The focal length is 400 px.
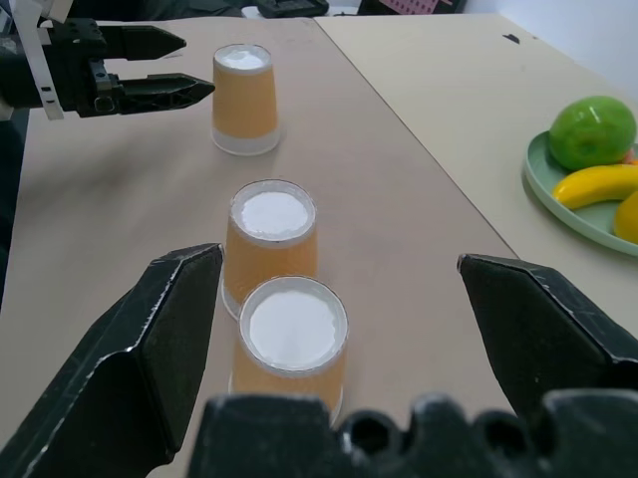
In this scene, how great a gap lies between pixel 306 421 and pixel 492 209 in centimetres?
38.0

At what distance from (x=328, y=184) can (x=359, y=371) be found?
19.0cm

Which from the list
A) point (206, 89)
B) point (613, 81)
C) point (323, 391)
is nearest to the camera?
point (323, 391)

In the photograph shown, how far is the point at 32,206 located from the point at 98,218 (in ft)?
0.19

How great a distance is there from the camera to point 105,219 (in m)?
0.33

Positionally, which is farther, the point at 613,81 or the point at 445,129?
the point at 613,81

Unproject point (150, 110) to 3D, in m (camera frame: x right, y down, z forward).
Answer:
(-0.133, -0.104, 0.315)

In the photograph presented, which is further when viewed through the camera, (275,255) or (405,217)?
(405,217)

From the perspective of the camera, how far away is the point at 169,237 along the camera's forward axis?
321 millimetres

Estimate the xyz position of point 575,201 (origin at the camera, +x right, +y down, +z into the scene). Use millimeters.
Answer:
(251, -36, 378)

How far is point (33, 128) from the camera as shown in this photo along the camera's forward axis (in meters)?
0.39

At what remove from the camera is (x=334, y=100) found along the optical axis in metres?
0.50

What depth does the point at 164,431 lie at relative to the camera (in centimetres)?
6.6

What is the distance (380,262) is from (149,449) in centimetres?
27.4

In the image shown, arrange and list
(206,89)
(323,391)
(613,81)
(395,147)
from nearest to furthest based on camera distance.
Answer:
(323,391) < (206,89) < (395,147) < (613,81)

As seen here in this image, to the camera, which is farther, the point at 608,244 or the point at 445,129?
the point at 445,129

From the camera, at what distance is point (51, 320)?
0.858ft

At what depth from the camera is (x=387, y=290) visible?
0.31 metres

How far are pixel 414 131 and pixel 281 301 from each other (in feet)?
1.13

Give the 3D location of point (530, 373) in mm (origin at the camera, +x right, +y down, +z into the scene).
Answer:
(40, 25, 73)

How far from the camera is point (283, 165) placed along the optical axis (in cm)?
39.9

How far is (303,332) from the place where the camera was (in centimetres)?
18.8

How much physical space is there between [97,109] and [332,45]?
433 mm
